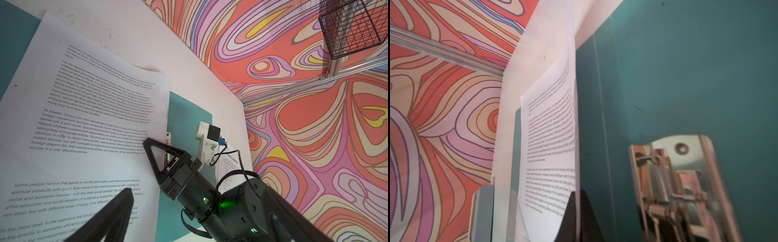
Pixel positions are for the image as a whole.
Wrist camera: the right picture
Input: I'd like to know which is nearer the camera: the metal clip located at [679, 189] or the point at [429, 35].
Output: The metal clip located at [679, 189] sits closer.
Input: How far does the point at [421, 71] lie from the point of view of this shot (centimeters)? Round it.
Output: I'd estimate 42cm.
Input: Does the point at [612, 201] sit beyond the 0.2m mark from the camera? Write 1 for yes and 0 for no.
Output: 0
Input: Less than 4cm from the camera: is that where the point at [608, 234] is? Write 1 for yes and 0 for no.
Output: 0
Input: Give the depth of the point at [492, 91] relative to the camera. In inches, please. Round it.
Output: The point at [492, 91] sits about 21in away.
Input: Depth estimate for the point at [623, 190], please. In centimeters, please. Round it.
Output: Somewhere near 9cm.
